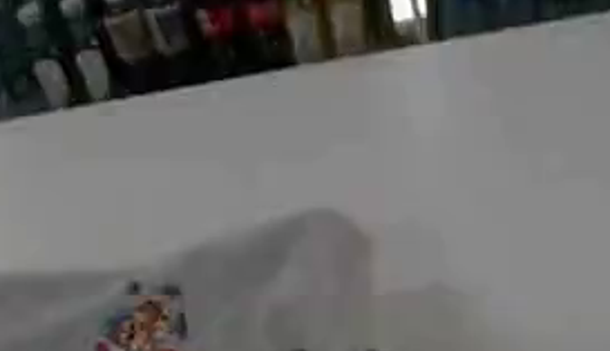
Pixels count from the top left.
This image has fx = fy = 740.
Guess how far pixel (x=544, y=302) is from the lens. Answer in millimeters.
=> It's roughly 259 millimeters from the lens.
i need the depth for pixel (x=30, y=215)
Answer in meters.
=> I'd say 0.366 meters.
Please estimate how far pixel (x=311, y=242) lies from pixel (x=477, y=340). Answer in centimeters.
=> Around 6.8 centimeters.
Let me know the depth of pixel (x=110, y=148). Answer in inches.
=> 15.7 inches, roughly.
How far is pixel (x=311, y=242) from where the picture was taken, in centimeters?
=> It's 26.9 centimeters away.
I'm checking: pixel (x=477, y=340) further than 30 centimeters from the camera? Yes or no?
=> No.
